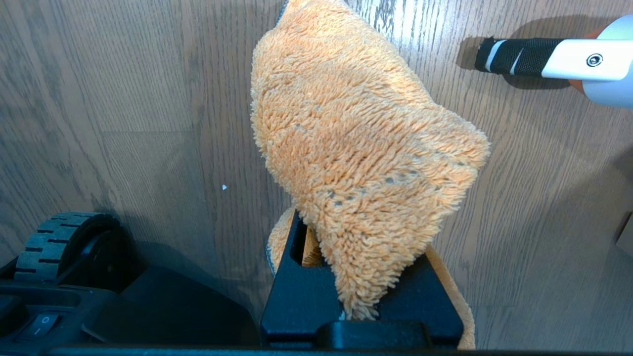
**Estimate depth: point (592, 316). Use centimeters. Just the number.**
53.3

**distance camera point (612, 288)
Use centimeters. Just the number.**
50.5

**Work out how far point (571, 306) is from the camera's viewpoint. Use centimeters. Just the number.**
52.6

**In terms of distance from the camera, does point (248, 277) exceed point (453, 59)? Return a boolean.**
true

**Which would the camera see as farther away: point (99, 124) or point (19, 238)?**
point (19, 238)

